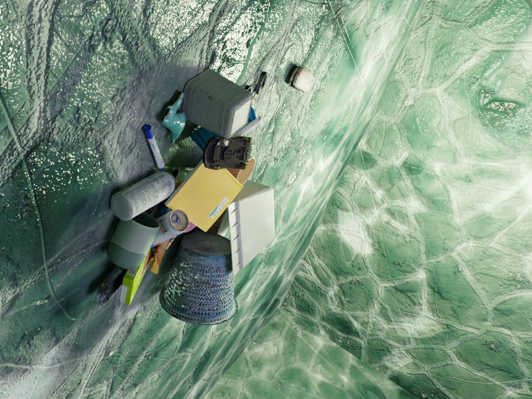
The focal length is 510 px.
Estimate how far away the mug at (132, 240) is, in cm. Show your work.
Opposite edges: (144, 212), (119, 267)
Real span across the view ~ 12.6 cm
Span in the image = sqrt((144 - 119)**2 + (267 - 212)**2) = 60 px
Depth = focal length * real span / span in the image = 510 * 12.6 / 60 = 107.1 cm
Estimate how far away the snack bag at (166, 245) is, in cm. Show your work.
Opposite edges: (183, 182), (153, 273)
Real span across the view ~ 22.6 cm
Span in the image = sqrt((183 - 153)**2 + (273 - 182)**2) = 96 px
Depth = focal length * real span / span in the image = 510 * 22.6 / 96 = 120.1 cm
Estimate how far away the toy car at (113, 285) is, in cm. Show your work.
Opposite edges: (122, 268), (97, 303)
Real span across the view ~ 9.5 cm
Span in the image = sqrt((122 - 97)**2 + (303 - 268)**2) = 43 px
Depth = focal length * real span / span in the image = 510 * 9.5 / 43 = 112.7 cm
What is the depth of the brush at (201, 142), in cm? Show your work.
Opposite edges: (160, 214), (260, 117)
Real span across the view ~ 30.6 cm
Span in the image = sqrt((260 - 160)**2 + (214 - 117)**2) = 139 px
Depth = focal length * real span / span in the image = 510 * 30.6 / 139 = 112.3 cm
